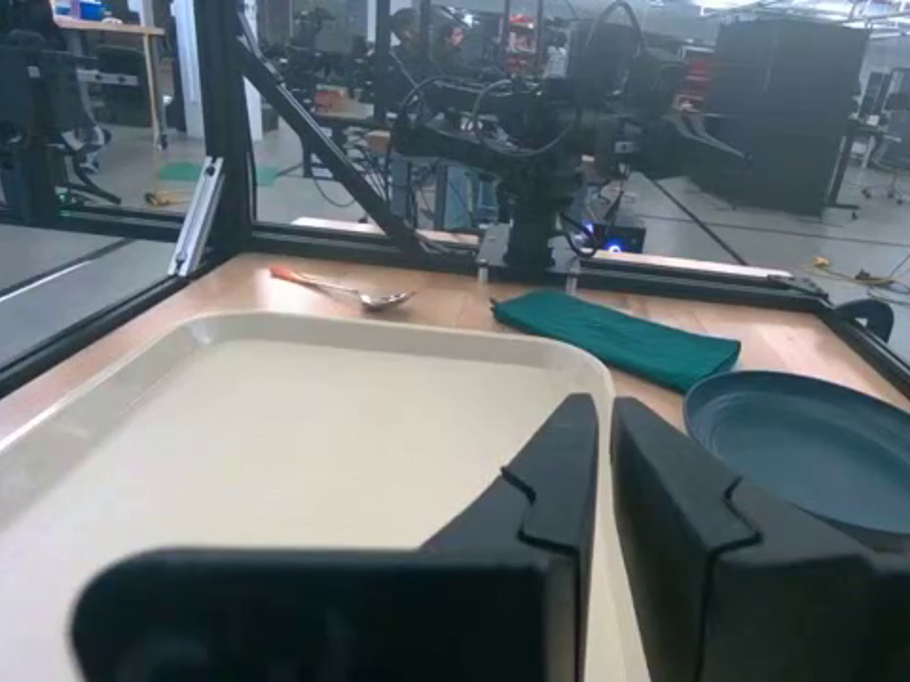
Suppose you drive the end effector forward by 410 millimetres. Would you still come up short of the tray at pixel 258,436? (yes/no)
no
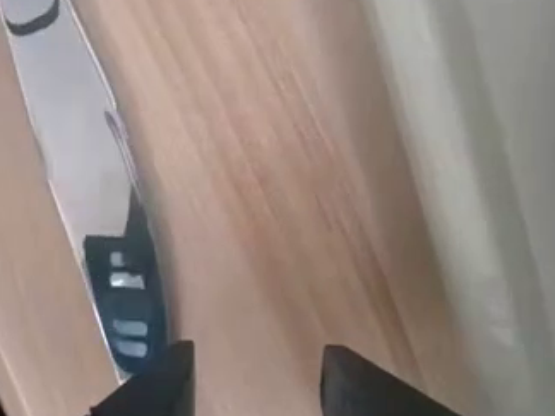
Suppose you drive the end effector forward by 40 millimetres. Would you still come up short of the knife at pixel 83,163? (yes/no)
no
